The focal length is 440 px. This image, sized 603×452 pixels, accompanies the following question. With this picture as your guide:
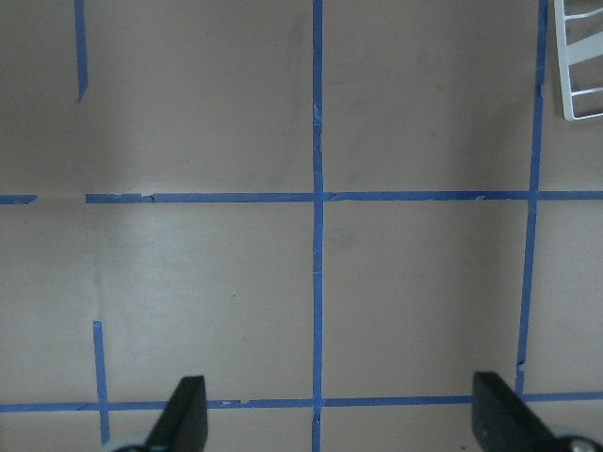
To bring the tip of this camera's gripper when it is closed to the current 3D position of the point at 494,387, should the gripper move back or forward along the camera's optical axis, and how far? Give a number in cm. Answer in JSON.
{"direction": "back", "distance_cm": 2.9}

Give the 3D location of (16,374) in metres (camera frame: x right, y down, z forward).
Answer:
(-0.325, 0.168, 0.493)

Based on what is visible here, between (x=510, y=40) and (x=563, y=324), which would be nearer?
(x=510, y=40)

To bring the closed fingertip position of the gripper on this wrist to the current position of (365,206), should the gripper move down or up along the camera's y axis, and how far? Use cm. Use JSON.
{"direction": "up", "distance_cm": 7.9}

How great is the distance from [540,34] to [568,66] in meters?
0.045

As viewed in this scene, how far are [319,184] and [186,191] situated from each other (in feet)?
0.472

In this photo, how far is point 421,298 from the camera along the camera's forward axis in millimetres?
495

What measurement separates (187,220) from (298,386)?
22.7 centimetres

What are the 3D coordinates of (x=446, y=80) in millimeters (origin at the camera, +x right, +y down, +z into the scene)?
(151, -154, 462)

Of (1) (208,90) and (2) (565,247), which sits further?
(2) (565,247)

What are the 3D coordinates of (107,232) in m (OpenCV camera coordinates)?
(-0.211, 0.006, 0.474)

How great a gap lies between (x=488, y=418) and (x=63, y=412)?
1.705ft

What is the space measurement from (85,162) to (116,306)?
6.29 inches

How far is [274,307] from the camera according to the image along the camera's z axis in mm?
491

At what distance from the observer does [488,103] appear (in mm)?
467

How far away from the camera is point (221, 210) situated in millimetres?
474

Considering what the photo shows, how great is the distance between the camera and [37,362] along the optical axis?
1.612ft

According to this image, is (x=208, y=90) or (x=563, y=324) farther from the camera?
(x=563, y=324)

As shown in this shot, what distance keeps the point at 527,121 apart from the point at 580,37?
0.100 meters

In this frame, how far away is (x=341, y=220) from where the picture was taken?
0.480 meters

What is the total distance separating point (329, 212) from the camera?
0.478 meters

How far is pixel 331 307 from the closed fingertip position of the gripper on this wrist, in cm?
33.5

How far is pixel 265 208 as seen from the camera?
0.475m

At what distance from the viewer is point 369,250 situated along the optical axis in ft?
1.592

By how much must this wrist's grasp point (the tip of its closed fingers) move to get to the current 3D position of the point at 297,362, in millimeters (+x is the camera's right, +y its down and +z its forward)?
(-19, 98, 340)
